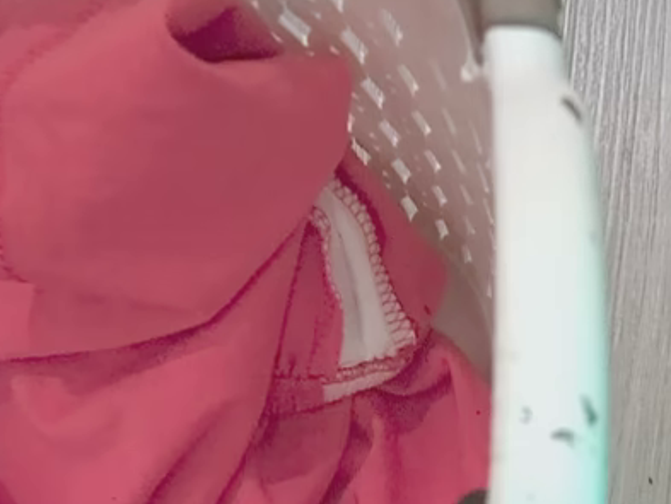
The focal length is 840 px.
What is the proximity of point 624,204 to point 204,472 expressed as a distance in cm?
22.5

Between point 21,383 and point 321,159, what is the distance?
0.251 feet

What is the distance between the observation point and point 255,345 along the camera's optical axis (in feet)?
0.551

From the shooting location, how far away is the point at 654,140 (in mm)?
337

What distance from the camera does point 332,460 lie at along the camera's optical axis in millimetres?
185

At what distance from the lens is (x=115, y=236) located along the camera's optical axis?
14.9cm

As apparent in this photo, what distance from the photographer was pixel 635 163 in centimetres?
33.8

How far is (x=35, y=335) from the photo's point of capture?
0.556 ft

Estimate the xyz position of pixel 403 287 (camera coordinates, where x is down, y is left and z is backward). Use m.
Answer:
(0.008, -0.015, -0.180)

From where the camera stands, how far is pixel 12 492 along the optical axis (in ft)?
0.595

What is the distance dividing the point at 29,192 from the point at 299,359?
60mm

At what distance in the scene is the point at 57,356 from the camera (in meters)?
0.178

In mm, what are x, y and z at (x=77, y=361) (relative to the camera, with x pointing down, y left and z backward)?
(22, 49, -177)

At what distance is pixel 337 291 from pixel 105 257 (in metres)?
0.046

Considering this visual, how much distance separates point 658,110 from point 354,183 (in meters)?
0.213

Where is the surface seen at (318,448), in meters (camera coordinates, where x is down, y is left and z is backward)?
(0.043, 0.004, -0.185)

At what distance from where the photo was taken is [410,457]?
7.48 inches
